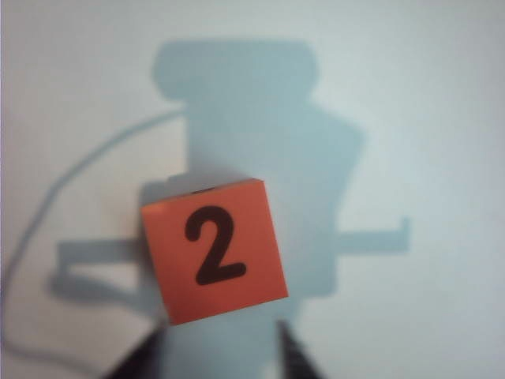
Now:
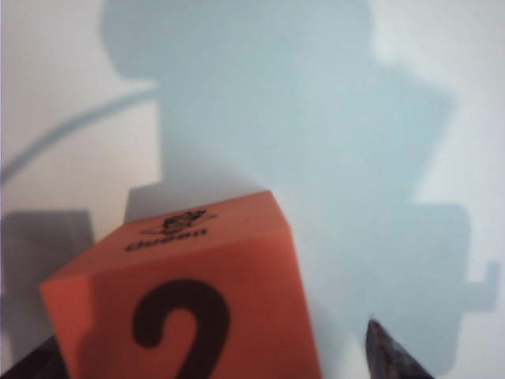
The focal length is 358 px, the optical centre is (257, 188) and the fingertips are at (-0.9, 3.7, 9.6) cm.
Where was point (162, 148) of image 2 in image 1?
[188, 150]
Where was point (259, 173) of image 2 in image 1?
[248, 167]
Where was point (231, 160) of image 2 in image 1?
[231, 159]
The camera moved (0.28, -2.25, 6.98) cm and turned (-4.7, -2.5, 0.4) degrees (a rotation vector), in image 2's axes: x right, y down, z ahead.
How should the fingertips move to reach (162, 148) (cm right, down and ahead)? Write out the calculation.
Match in image 1: (188, 150)
Lens distortion: small
Without the rotation = (188, 150) rotated by (4.7, 2.5, -0.4) degrees = (203, 121)
Shift in x = 203 - 162 = 41 px
Pixels from centre = 203 - 257 = -54 px
Depth = (focal length * move right - pixels from centre * move ahead) / shift = (358 * 0.28 - (-54) * 6.98) / 41 = (100.24 - (-376.92)) / 41 = 477.16 / 41 = 11.6 cm
Right of the camera = (x - centre x) * depth / focal length = (162 - 257) * 11.6 / 358 = -3.1 cm
Down from the camera = (y - centre y) * depth / focal length = (148 - 188) * 11.6 / 358 = -1.3 cm
Offset = (right, down, depth) - fingertips = (-3.1, -1.3, 11.6) - (-0.9, 3.7, 9.6) = (-2.2, -5.0, 2.0) cm
Would closing now pinch that exact spot? no
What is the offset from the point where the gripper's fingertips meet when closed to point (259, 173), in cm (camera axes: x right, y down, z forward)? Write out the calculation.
Match in image 1: (248, 167)
Lens distortion: small
Without the rotation = (248, 167) rotated by (4.7, 2.5, -0.4) degrees = (263, 137)
Shift in y = 137 - 173 = -36 px
Pixels from centre = 137 - 188 = -51 px
Depth = (focal length * move down - pixels from centre * move ahead) / shift = (358 * (-2.25) - (-51) * 6.98) / (-36) = (-805.5 - (-355.98)) / (-36) = -449.52 / (-36) = 12.5 cm
Right of the camera = (x - centre x) * depth / focal length = (259 - 257) * 12.5 / 358 = 0.1 cm
Down from the camera = (y - centre y) * depth / focal length = (173 - 188) * 12.5 / 358 = -0.5 cm
Offset = (right, down, depth) - fingertips = (0.1, -0.5, 12.5) - (-0.9, 3.7, 9.6) = (1.0, -4.2, 2.9) cm
Would closing now pinch that exact spot? no
